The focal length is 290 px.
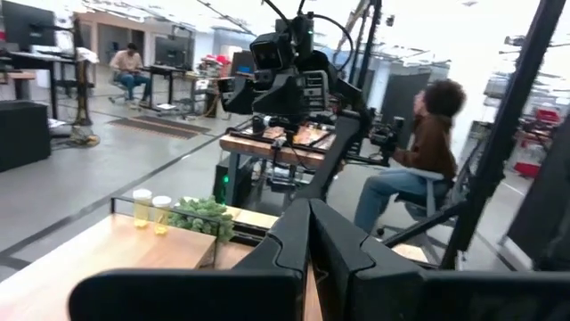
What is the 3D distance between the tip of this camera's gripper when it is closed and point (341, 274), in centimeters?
4.4

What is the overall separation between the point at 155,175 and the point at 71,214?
0.97 meters

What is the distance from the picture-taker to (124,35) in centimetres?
510.6

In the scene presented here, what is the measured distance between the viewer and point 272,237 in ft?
0.23

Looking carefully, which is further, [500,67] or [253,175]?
[500,67]

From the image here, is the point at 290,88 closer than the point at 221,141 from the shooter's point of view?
Yes

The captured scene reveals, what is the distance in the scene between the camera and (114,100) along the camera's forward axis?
18.011ft

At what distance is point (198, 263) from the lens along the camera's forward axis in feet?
1.43

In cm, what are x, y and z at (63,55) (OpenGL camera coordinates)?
(-272.6, 130.7, -348.2)

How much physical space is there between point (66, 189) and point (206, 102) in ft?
11.43

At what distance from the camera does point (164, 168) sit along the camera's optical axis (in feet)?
10.63

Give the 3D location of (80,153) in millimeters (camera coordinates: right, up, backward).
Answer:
(-2321, 102, -3213)

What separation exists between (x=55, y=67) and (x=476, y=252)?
16.777 feet

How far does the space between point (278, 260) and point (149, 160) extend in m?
3.67

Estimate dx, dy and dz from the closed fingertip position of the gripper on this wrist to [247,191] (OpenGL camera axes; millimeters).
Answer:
(-346, -221, -2333)

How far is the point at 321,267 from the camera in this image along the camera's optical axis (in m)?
0.08

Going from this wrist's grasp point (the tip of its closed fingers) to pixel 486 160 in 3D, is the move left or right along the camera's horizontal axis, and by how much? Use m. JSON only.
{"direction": "right", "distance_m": 0.419}

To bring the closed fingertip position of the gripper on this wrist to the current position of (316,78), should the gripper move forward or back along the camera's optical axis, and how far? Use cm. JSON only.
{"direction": "forward", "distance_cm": 32.2}

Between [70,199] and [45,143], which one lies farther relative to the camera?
[45,143]

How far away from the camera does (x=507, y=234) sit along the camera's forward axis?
3035mm

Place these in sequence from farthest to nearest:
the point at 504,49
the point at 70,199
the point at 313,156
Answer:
the point at 504,49, the point at 70,199, the point at 313,156

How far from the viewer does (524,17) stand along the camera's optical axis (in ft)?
12.70

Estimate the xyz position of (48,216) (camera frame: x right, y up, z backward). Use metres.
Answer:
(-1.725, -0.386, -2.064)

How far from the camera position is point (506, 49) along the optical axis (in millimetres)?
4077

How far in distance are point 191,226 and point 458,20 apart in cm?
508.3

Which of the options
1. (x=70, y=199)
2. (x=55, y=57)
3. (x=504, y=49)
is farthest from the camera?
(x=504, y=49)

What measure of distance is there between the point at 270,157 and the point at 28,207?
1.90 m
